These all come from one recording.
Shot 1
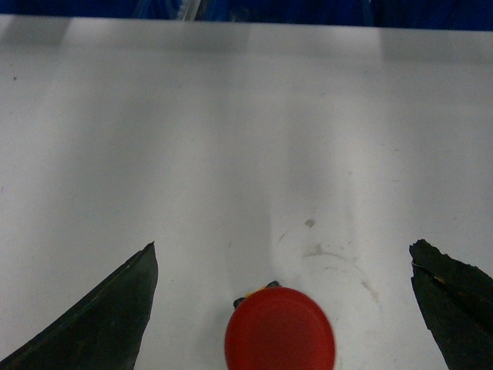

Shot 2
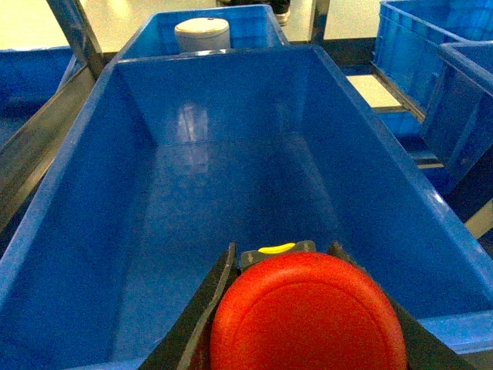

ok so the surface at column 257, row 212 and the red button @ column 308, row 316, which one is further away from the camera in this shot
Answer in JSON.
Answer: {"result": "surface at column 257, row 212"}
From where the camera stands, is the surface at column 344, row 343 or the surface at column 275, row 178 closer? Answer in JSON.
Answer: {"result": "surface at column 344, row 343"}
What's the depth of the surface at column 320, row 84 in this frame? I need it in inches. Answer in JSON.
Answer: {"result_in": 19.4}
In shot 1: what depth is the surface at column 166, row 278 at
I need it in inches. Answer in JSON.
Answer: {"result_in": 7.1}
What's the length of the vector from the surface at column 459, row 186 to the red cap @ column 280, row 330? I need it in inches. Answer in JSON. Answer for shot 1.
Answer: {"result_in": 6.4}
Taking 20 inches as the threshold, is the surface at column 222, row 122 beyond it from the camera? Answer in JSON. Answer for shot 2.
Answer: {"result": true}
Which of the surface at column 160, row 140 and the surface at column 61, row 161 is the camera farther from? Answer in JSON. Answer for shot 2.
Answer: {"result": "surface at column 160, row 140"}
